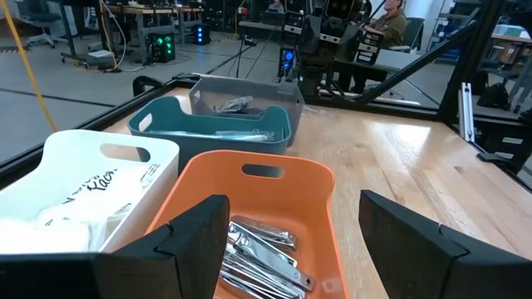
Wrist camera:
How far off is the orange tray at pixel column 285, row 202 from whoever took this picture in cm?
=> Around 30.5 centimetres
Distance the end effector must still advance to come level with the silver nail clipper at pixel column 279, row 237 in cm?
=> Around 14.1 centimetres
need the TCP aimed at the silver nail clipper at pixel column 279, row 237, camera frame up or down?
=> Down
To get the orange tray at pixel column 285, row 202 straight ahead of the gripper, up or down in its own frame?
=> Down
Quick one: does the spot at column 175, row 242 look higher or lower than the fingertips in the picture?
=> Lower
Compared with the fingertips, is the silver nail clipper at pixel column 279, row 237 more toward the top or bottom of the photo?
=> Bottom
